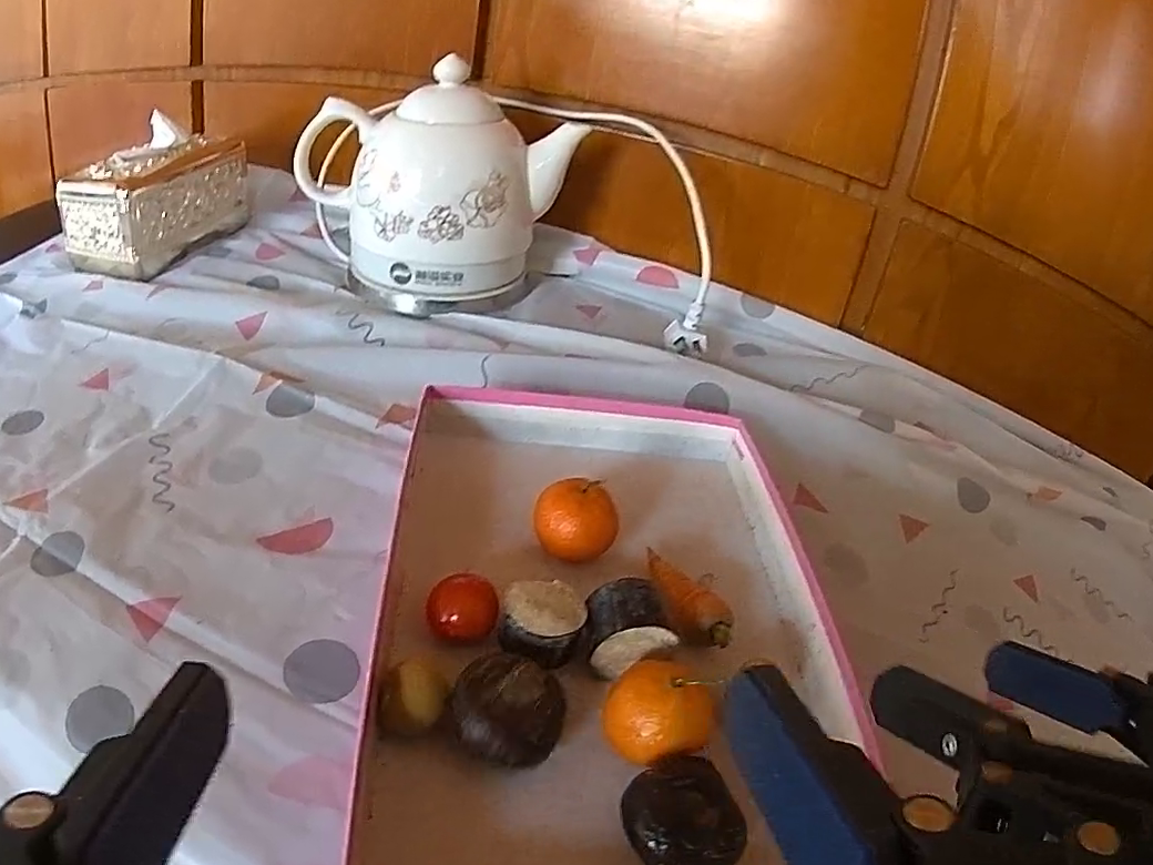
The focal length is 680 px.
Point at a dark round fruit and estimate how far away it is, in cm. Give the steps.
Pixel: (504, 706)
Endpoints: (449, 695), (563, 728)
Span in the image = √((563 - 449)² + (728 - 695)²) = 119 px
True span ≈ 4.2 cm
Distance = focal length × true span / span in the image = 680 × 4.2 / 119 = 24.0 cm
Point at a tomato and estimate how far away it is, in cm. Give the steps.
Pixel: (461, 607)
Endpoints: (425, 608), (499, 608)
Span in the image = 499 - 425 = 74 px
True span ≈ 2.9 cm
Distance = focal length × true span / span in the image = 680 × 2.9 / 74 = 26.6 cm
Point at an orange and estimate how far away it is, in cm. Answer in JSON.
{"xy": [657, 711], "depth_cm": 22.3}
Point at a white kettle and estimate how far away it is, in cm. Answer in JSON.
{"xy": [444, 204], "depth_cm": 46.7}
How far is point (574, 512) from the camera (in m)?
0.30
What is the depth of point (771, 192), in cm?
50.5
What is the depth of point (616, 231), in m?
0.58
